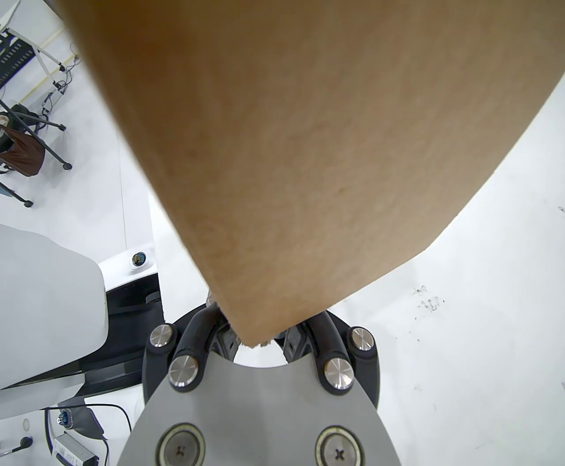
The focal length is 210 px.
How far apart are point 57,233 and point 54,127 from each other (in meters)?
1.064

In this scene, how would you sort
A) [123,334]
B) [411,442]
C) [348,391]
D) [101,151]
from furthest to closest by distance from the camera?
[101,151], [123,334], [411,442], [348,391]

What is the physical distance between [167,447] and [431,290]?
228 millimetres

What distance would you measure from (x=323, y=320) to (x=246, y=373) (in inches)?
1.23

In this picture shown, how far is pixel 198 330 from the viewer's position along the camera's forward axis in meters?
0.069

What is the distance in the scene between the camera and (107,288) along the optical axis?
672 millimetres

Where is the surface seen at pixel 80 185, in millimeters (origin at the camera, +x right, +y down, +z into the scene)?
(-1242, -294, 1380)

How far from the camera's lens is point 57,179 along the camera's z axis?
1484 mm

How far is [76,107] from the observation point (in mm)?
1735

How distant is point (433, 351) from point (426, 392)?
0.034 meters

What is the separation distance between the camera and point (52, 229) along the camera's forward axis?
4.414 feet

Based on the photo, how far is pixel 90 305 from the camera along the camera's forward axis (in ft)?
0.948

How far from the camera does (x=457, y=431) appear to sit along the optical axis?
0.153m

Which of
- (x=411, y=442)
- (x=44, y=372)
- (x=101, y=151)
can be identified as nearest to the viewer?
(x=411, y=442)

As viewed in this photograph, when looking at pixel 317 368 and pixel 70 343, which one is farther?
pixel 70 343

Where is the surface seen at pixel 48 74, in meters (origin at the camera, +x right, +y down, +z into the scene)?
(-2.214, -1.585, 1.958)

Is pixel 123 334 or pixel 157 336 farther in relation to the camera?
pixel 123 334

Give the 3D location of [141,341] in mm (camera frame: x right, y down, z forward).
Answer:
(-369, 332, 620)

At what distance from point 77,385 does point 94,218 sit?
1.236m

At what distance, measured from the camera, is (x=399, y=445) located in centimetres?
16.3

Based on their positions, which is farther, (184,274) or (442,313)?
(184,274)

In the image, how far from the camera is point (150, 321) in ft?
2.134

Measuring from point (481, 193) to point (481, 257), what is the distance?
0.066 metres
